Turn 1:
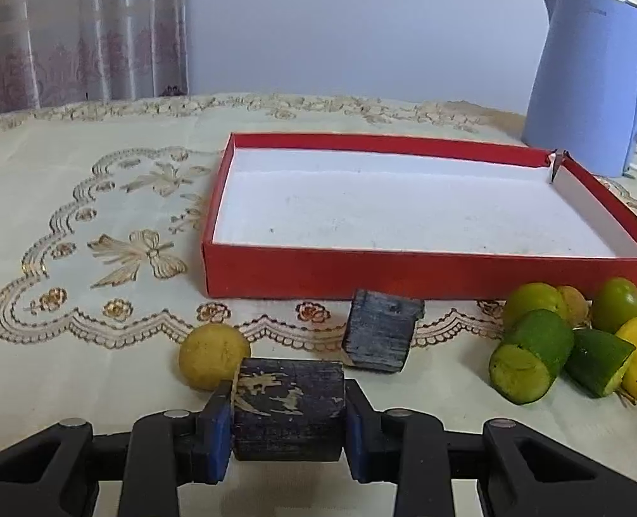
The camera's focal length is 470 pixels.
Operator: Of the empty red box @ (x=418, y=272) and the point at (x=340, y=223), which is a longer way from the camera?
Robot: The point at (x=340, y=223).
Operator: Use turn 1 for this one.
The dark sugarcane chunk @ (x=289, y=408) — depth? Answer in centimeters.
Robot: 12.7 centimetres.
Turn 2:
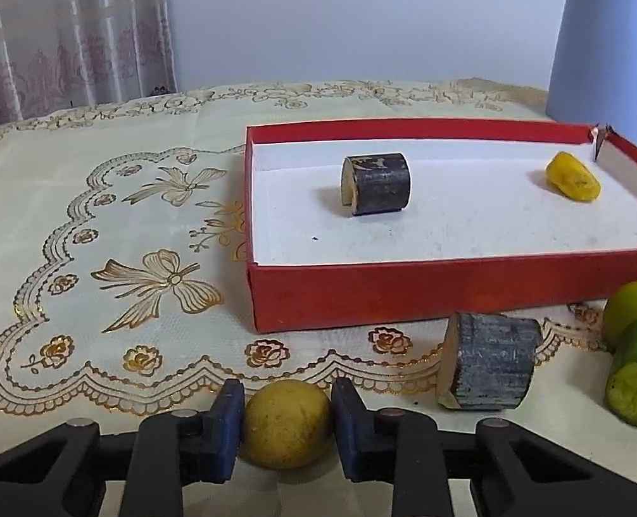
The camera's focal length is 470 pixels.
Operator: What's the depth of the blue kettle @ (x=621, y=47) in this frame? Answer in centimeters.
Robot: 41.7 centimetres.
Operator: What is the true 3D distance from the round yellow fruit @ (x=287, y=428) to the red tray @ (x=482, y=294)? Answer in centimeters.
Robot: 11.7 centimetres.
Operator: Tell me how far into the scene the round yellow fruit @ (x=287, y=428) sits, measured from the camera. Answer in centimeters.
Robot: 12.7 centimetres.
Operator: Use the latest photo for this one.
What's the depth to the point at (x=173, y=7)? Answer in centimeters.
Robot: 115.6 centimetres.
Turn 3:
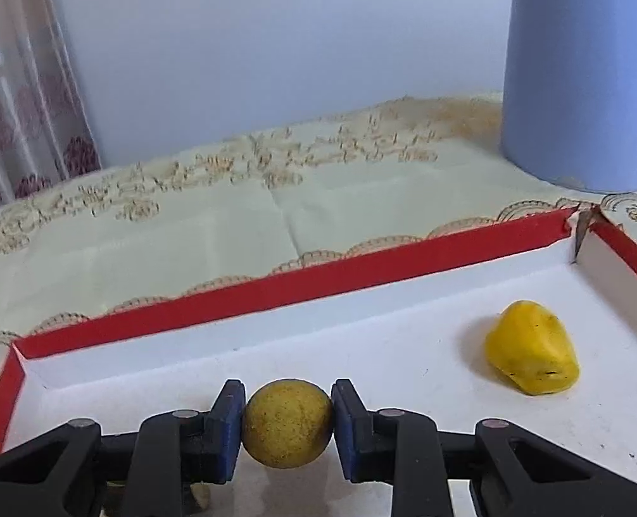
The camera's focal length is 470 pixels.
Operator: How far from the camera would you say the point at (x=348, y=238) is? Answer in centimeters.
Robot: 30.7 centimetres.
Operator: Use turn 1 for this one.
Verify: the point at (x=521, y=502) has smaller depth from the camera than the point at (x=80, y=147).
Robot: Yes.
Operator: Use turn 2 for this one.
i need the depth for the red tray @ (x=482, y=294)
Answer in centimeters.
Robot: 20.4 centimetres.
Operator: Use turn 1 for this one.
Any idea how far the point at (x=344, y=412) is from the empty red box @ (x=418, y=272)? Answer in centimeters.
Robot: 14.1 centimetres.
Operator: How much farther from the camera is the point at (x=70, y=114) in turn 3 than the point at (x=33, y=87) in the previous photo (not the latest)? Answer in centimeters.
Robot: 26.2 centimetres.
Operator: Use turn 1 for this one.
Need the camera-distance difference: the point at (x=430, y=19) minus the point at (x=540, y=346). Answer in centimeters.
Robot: 91.7 centimetres.
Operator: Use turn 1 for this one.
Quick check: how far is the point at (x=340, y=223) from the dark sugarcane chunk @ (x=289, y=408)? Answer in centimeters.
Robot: 21.8 centimetres.
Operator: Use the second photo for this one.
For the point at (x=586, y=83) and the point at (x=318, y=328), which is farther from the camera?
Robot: The point at (x=586, y=83).
